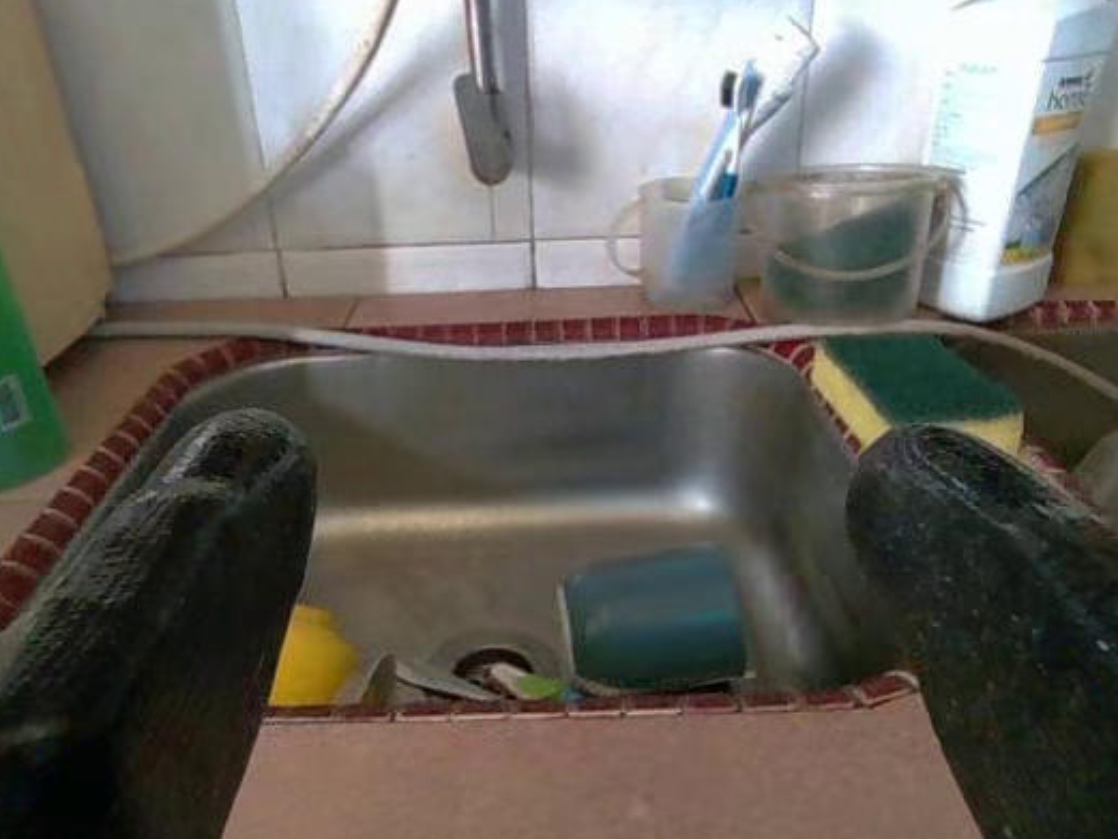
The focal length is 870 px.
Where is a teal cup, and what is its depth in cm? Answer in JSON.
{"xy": [657, 616], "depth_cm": 46.6}
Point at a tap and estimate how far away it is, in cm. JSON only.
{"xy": [479, 39], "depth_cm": 53.9}
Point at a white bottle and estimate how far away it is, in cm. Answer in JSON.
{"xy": [1026, 114], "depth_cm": 49.3}
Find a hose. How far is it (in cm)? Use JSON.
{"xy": [477, 350], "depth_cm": 56.6}
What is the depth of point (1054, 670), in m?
0.068
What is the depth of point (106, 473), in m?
0.451
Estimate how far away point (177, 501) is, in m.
0.077
